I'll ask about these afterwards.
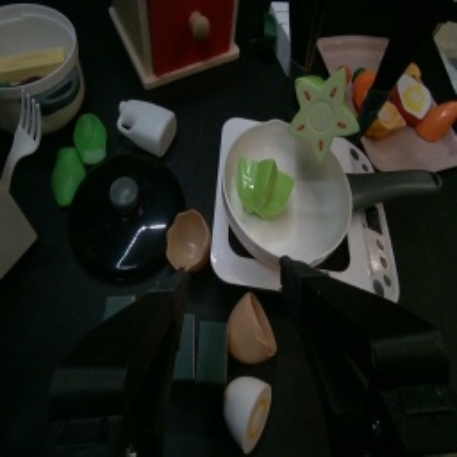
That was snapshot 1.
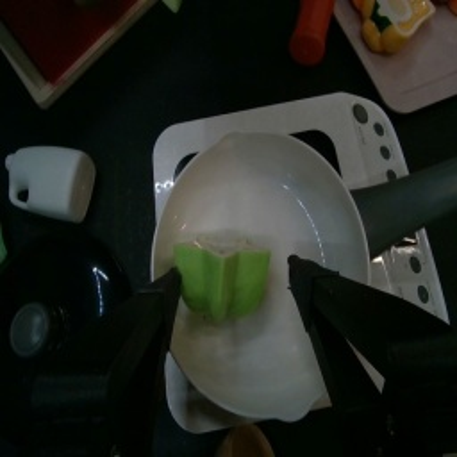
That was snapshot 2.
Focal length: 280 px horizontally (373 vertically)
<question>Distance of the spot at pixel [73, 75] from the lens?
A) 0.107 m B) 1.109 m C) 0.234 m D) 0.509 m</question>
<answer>C</answer>
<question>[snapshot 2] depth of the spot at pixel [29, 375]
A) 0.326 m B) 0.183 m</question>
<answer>B</answer>
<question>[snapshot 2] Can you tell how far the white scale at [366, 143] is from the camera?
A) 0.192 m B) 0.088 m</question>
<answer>A</answer>
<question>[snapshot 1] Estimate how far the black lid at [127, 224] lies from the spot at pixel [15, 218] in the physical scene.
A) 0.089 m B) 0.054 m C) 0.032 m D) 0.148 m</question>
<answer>A</answer>
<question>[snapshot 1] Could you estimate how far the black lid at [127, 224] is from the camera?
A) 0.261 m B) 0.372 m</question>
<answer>A</answer>
